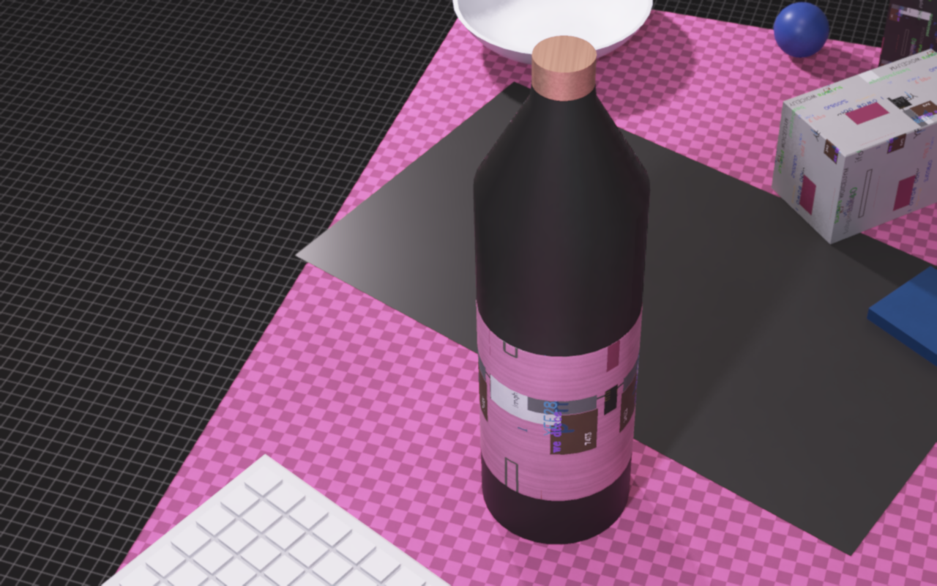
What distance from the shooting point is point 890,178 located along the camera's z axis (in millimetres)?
1091

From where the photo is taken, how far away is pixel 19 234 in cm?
253.3

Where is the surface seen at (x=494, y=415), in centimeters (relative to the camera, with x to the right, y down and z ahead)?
(1.4, 6.7, 87.6)

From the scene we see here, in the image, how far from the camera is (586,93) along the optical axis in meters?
0.745

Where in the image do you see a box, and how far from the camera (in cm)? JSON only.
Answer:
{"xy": [861, 148], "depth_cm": 105.8}

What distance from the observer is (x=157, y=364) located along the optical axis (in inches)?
91.21

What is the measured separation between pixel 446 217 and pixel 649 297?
0.162m

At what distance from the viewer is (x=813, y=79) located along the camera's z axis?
124.6 cm

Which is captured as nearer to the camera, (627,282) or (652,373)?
(627,282)

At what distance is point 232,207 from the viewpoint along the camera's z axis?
2.568m

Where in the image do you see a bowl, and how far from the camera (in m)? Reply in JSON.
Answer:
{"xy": [548, 18], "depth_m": 1.309}

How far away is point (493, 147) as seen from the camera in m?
0.790

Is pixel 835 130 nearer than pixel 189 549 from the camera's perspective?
No

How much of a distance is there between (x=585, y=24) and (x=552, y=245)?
1.877ft

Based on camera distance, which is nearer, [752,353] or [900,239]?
[752,353]

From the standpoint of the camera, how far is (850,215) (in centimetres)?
109.5

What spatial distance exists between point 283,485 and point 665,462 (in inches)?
9.02

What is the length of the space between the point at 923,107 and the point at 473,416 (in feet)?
1.239

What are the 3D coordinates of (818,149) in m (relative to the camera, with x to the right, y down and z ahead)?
(0.236, -0.097, 1.078)
